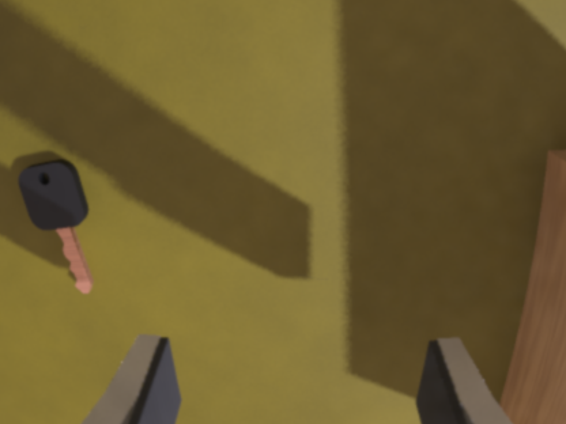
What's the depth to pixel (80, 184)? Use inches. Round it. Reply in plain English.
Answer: In this image, the depth of pixel (80, 184) is roughly 5 inches.
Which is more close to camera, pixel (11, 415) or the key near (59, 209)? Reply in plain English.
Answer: Between pixel (11, 415) and the key near (59, 209), the one that comes first in depth is the key near (59, 209).
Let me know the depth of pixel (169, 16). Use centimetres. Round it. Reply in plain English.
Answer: Pixel (169, 16) is at a depth of 11 centimetres.
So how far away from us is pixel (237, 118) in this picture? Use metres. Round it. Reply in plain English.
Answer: Pixel (237, 118) has a depth from the camera of 0.12 metres.
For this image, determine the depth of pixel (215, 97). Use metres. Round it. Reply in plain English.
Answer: From where the picture was taken, pixel (215, 97) is about 0.12 metres away.
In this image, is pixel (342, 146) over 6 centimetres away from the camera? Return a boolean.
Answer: True
